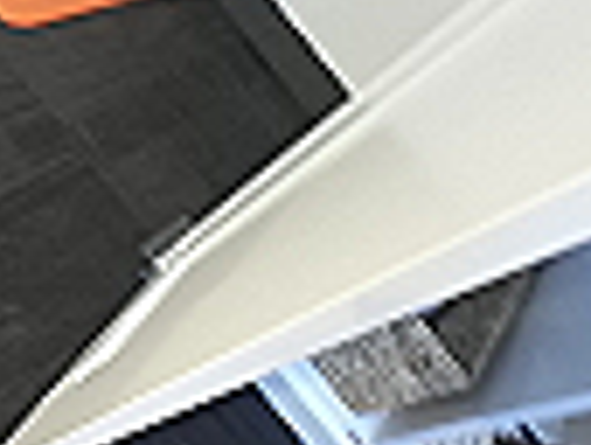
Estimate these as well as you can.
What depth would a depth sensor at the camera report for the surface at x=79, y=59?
960 mm
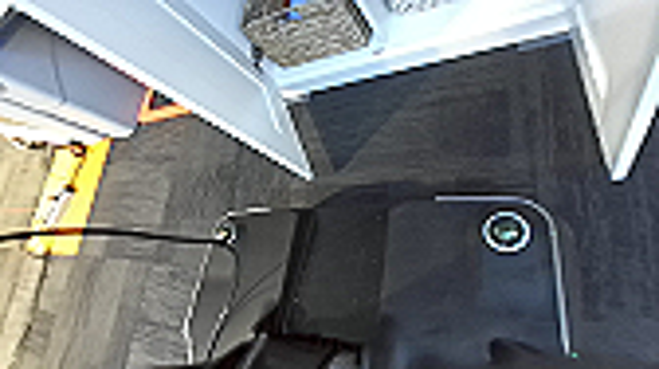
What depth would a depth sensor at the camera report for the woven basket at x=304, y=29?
937 mm
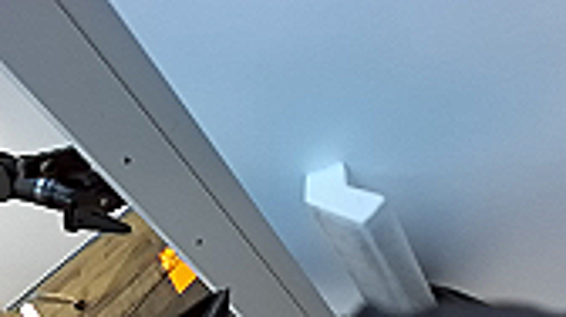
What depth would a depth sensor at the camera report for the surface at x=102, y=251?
2850 mm
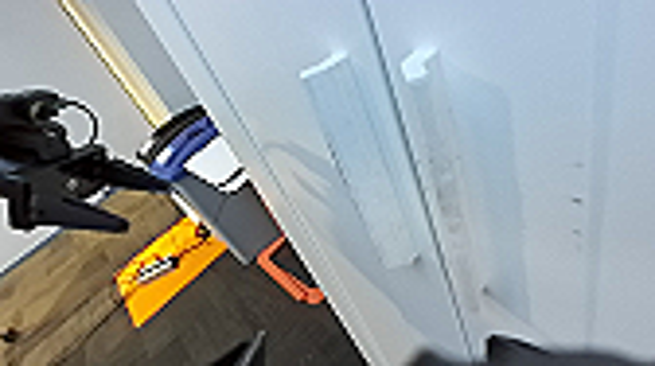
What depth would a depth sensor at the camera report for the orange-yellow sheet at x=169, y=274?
1936 mm
